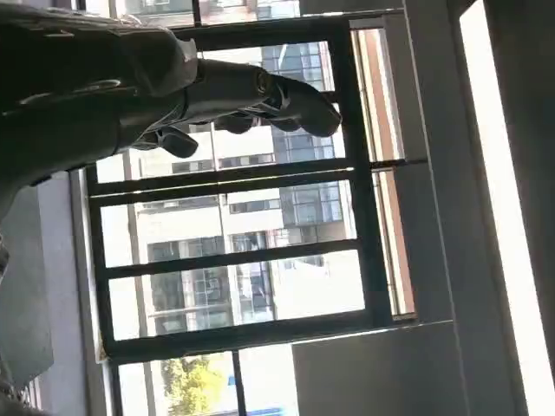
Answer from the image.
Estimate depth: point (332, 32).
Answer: roughly 1.92 metres
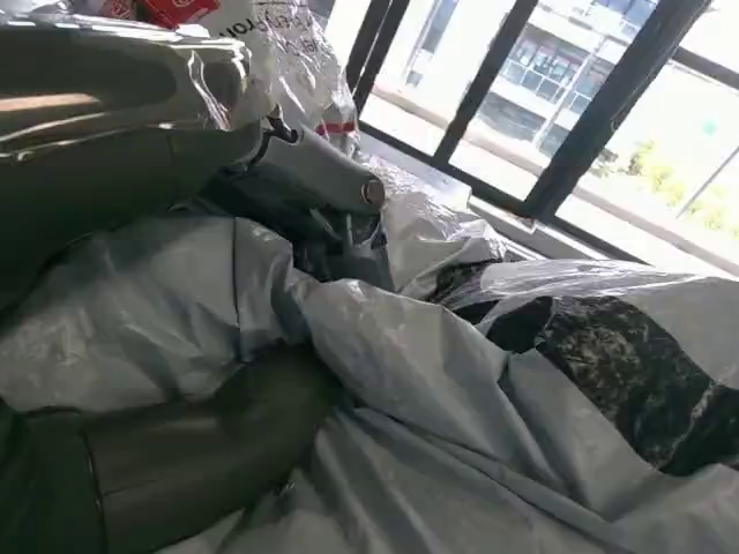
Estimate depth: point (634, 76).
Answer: roughly 1.48 metres
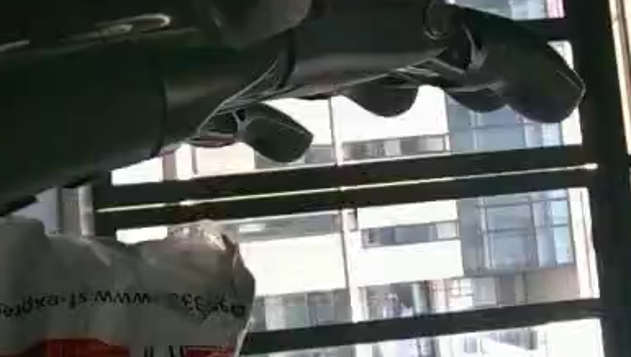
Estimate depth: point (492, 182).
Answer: roughly 1.80 metres
